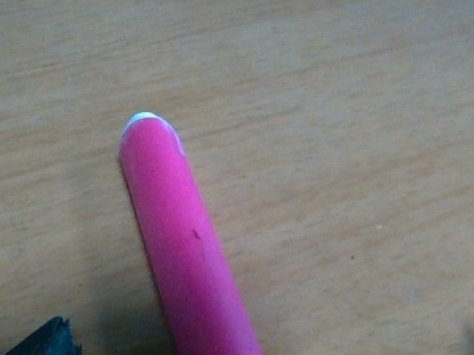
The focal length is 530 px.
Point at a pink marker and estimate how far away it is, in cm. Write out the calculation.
Location: (211, 337)
Edges: (178, 350), (251, 324)
Apparent size = √((251 − 178)² + (350 − 324)²) = 77 px
Actual size ≈ 1.5 cm
Distance from the camera = focal length × actual size / apparent size = 530 × 1.5 / 77 = 10.3 cm
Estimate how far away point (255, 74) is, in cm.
16.1
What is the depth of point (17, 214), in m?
0.127
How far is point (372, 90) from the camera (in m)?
0.162
